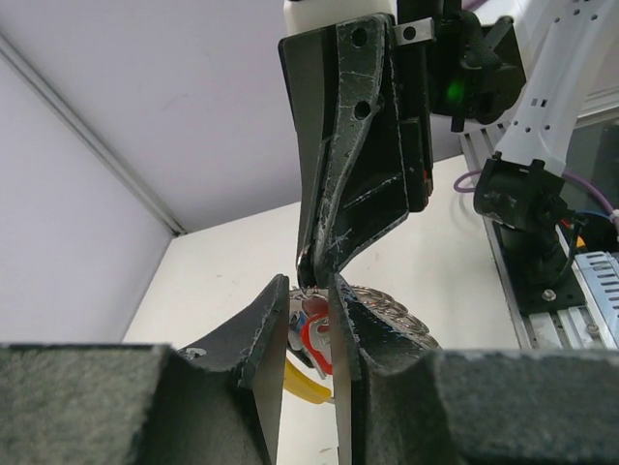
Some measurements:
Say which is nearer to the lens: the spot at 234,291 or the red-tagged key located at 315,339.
I'd say the red-tagged key located at 315,339.
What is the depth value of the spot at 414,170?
The depth is 20.1 cm.
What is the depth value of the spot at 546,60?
I'd estimate 38.5 cm.
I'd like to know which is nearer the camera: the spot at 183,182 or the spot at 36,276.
It's the spot at 36,276.
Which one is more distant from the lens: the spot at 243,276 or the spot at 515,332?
My answer is the spot at 243,276.
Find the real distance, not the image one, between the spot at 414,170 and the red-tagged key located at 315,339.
Around 10.3 cm.
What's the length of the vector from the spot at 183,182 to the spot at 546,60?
Estimated: 75.0 cm.
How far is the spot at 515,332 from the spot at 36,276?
approx 76.3 cm
